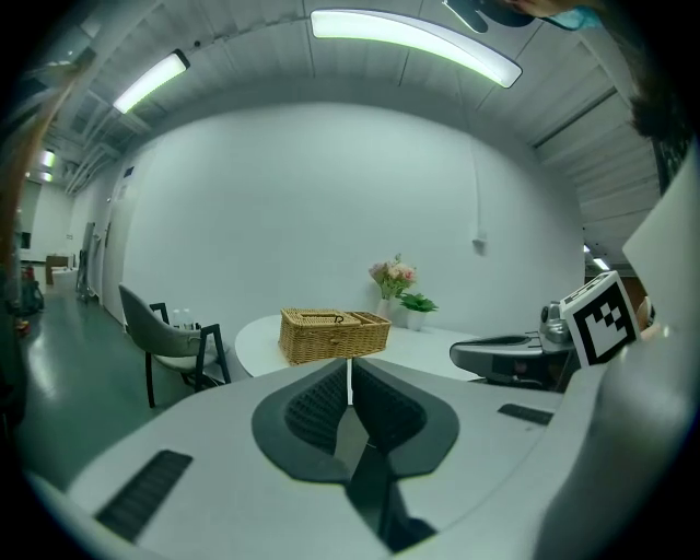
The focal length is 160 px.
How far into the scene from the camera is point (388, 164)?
0.905m

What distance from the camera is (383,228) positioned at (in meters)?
0.905

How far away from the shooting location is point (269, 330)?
50.1 centimetres

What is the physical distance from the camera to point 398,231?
2.972ft

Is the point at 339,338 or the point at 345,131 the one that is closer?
the point at 339,338

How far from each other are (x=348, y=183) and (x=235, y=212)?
73.5 centimetres

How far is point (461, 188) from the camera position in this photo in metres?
0.913

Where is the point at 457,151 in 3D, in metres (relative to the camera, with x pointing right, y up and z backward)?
(0.789, 0.929, -0.913)

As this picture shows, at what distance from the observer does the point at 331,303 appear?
0.903 m

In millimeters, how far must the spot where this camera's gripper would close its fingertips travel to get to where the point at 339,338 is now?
300

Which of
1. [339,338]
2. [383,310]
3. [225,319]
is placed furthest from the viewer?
[225,319]

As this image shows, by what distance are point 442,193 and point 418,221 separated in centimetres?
28.0

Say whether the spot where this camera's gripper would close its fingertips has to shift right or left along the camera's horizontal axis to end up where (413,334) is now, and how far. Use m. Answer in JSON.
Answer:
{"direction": "right", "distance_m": 0.298}

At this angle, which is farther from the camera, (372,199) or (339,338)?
(372,199)

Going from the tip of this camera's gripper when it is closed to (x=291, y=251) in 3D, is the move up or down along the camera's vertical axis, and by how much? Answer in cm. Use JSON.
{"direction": "up", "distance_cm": 20.5}

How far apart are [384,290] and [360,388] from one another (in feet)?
2.330

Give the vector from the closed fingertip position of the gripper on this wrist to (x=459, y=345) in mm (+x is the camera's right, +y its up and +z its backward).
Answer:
(123, -27, -59)

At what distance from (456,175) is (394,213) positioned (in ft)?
1.888

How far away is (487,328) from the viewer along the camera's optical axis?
0.915m

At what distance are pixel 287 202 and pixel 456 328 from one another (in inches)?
50.81

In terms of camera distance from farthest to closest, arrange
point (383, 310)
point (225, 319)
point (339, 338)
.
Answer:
point (225, 319) → point (383, 310) → point (339, 338)

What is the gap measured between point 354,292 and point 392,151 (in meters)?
0.934

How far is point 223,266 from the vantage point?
0.899m

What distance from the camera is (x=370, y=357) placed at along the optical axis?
1.490 feet

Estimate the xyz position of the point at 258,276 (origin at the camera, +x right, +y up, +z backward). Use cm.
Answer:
(-53.4, 1.0, -89.9)

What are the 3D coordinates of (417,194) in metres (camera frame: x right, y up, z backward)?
(0.409, 0.511, -0.907)

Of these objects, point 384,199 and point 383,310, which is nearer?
point 383,310
